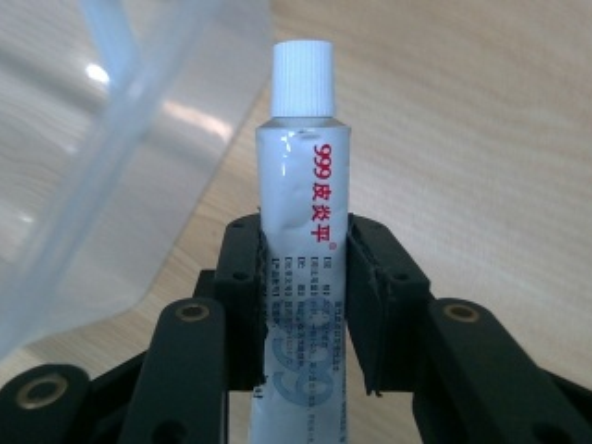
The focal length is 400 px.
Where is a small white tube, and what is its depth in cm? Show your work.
Position in the image: (298, 415)
Endpoints: (266, 242), (344, 242)
Size in pixels = 344 - 266 = 78 px
Physical size ≈ 1.8 cm
Depth = focal length · physical size / size in pixels = 400 · 1.8 / 78 = 9.2 cm
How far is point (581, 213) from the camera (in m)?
0.181
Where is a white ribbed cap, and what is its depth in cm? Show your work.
Position in the image: (304, 93)
Endpoints: (302, 41), (302, 115)
Size in pixels = 115 - 41 = 74 px
Physical size ≈ 1.7 cm
Depth = focal length · physical size / size in pixels = 400 · 1.7 / 74 = 9.2 cm
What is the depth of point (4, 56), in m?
0.223
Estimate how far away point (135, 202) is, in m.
0.205
